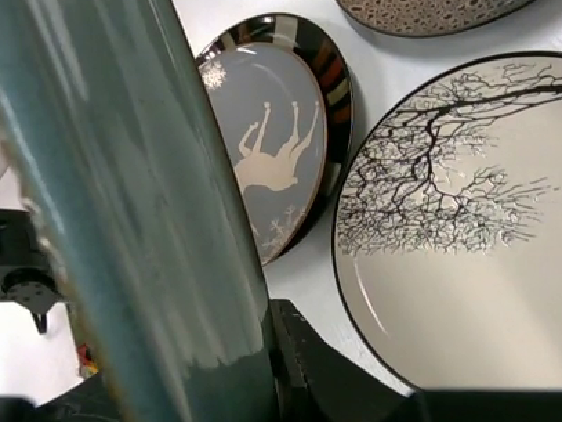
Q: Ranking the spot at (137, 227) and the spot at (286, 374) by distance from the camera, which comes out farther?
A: the spot at (286, 374)
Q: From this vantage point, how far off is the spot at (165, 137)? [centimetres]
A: 8 cm
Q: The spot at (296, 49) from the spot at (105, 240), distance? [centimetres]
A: 41 cm
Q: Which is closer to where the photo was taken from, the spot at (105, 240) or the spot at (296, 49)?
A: the spot at (105, 240)
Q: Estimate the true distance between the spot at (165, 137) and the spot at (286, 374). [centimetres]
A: 4 cm
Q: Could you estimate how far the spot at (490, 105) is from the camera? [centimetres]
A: 35 cm
